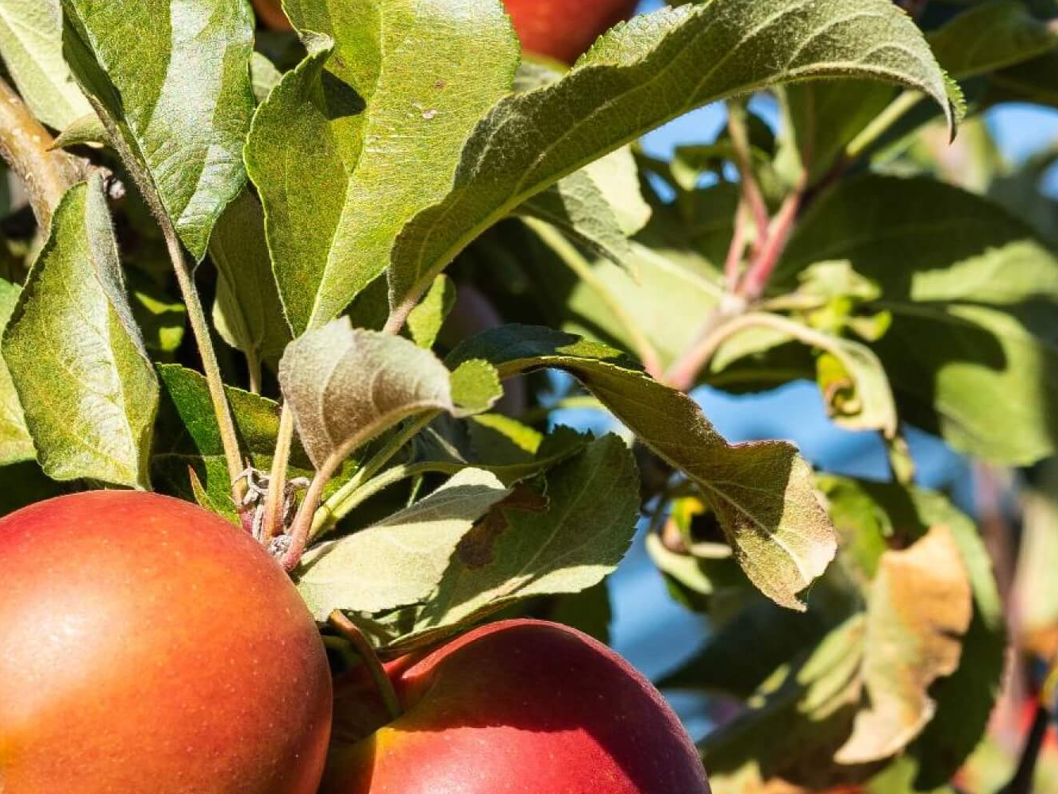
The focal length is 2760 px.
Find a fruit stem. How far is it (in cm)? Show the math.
Location: (370, 662)
Endpoints: (337, 610), (398, 717)
Size in pixels = √((398 − 337)² + (717 − 610)²) = 123 px
Actual size ≈ 1.9 cm
Depth = focal length × actual size / size in pixels = 2760 × 1.9 / 123 = 42.6 cm
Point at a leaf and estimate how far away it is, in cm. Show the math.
Location: (663, 92)
Endpoints: (394, 252), (887, 1)
Size in pixels = √((887 − 394)² + (252 − 1)²) = 553 px
Actual size ≈ 7.9 cm
Depth = focal length × actual size / size in pixels = 2760 × 7.9 / 553 = 39.4 cm
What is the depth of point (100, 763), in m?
0.38
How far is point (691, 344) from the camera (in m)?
0.60
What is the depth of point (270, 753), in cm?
38.5
